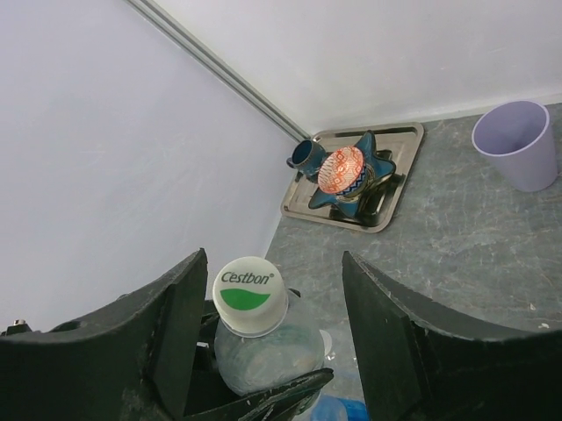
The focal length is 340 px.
gripper has to go right for the small white-and-green plastic cap? -> no
